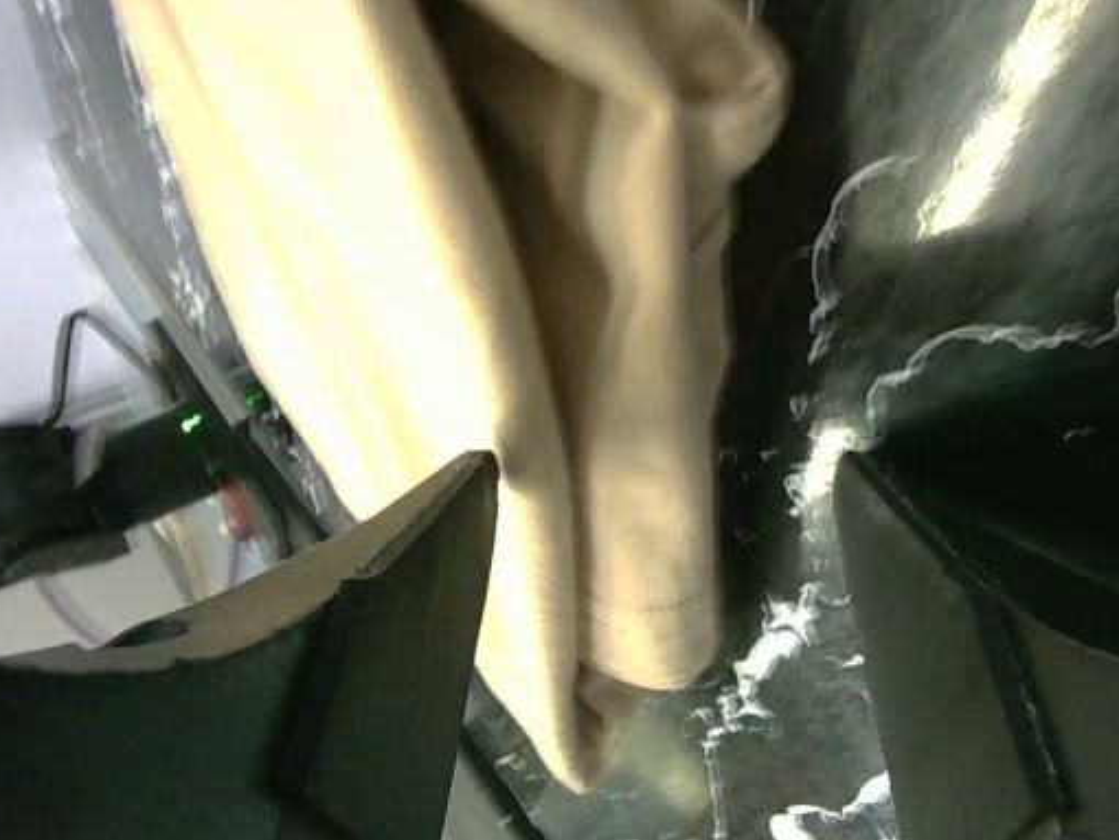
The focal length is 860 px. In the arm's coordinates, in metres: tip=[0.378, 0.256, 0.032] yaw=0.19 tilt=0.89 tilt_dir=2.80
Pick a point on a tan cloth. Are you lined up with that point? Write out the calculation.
Tan cloth: pixel (376, 3)
Where the gripper would land if lowered straight down: (685, 459)
Gap right in the image ≈ -0.030 m
Gap up in the image ≈ 0.075 m
Image right, in the arm's axes = (cos(yaw), sin(yaw)) = (cos(0.19), sin(0.19)) = (0.982, 0.189)
Image up, in the arm's axes = (-sin(yaw), cos(yaw)) = (-0.189, 0.982)
Move = gap right × image right + gap up × image up = -0.030 × (0.982, 0.189) + 0.075 × (-0.189, 0.982) = (-0.044, 0.068) m
New position = tip + move = (0.378, 0.256) + (-0.044, 0.068) = (0.334, 0.324) m
Distance to move = √((-0.044)² + 0.068²) = 0.081 m
Lined up (within 0.02 m)? 0.081 ≥ 0.02, so no
